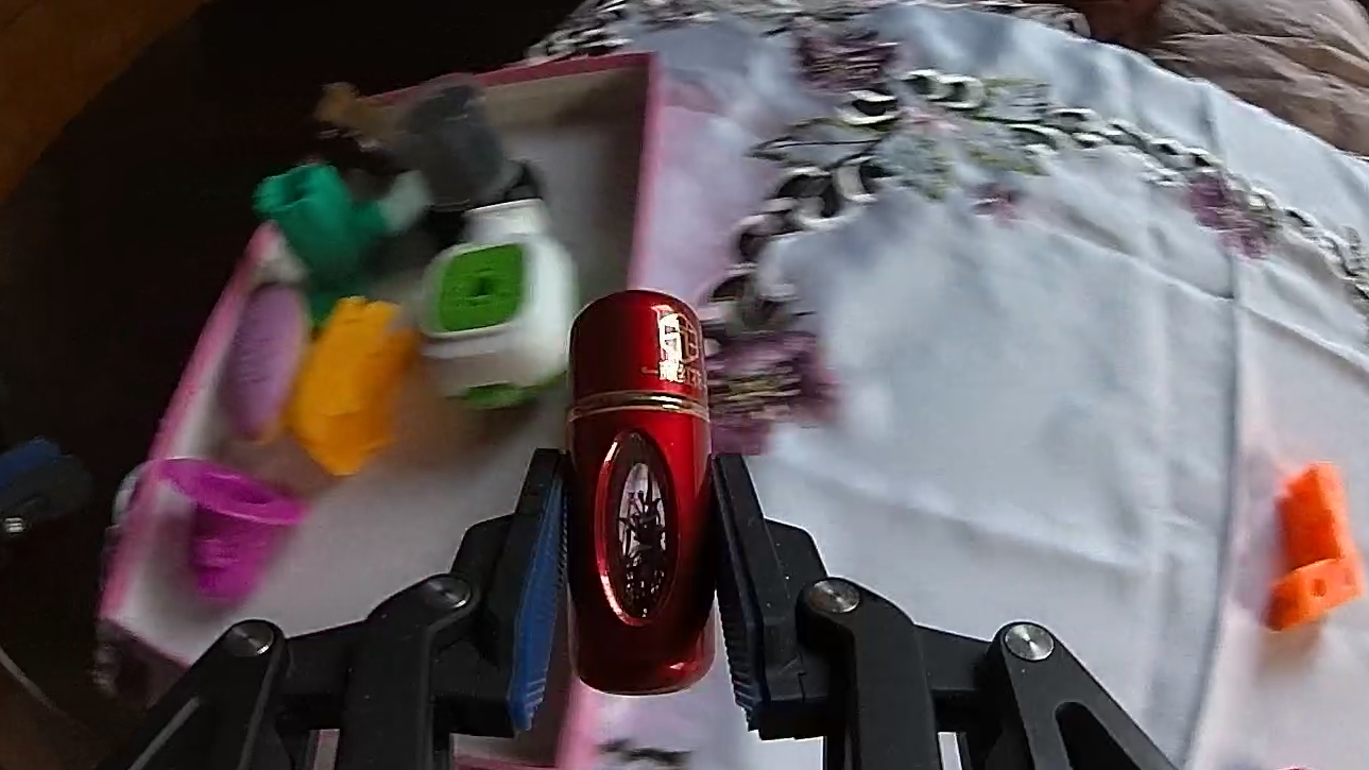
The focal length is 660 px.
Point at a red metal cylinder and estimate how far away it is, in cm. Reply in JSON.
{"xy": [636, 348], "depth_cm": 11.0}
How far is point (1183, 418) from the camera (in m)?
0.180
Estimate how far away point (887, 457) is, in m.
0.194
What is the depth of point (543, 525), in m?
0.092
